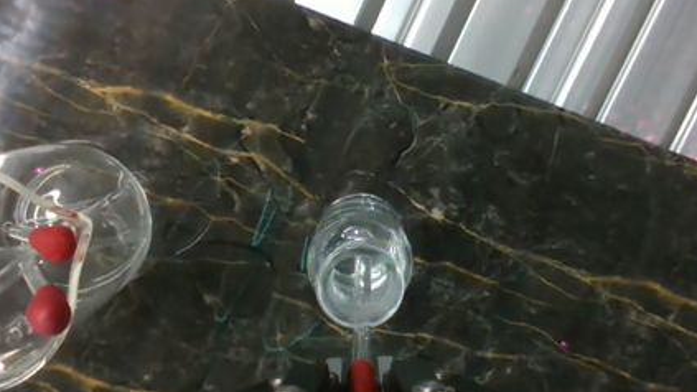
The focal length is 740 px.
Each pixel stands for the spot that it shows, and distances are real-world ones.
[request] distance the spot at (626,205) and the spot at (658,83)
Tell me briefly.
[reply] 6.1 centimetres or so.
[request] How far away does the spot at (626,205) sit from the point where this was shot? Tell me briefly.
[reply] That's 36.4 centimetres.
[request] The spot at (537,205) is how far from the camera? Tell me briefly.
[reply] I'd estimate 36.6 centimetres.
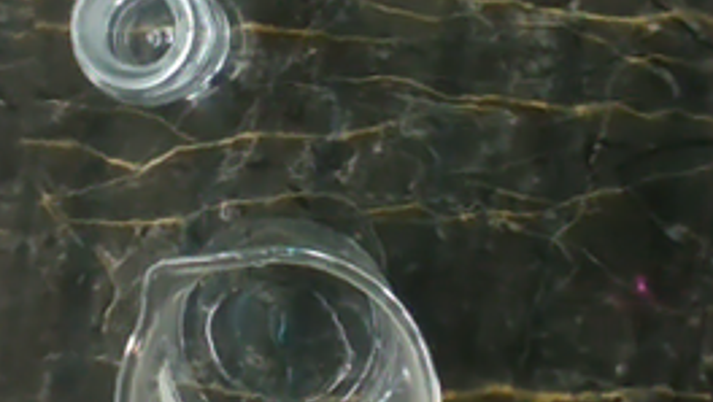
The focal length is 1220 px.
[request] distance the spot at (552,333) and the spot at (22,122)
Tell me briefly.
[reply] 19.6 centimetres or so.
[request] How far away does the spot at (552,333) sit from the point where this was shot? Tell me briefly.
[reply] That's 43.0 centimetres.
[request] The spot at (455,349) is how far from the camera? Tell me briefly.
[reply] I'd estimate 42.9 centimetres.
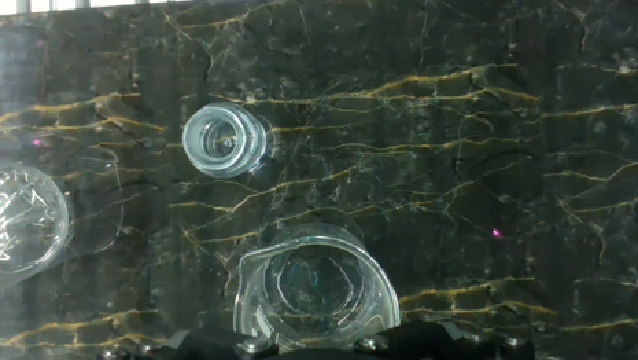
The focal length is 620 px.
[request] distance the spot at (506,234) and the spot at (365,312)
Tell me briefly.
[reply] 11.0 centimetres or so.
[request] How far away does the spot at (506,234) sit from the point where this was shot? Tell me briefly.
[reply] That's 42.3 centimetres.
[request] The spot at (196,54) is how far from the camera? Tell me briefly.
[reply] I'd estimate 41.8 centimetres.
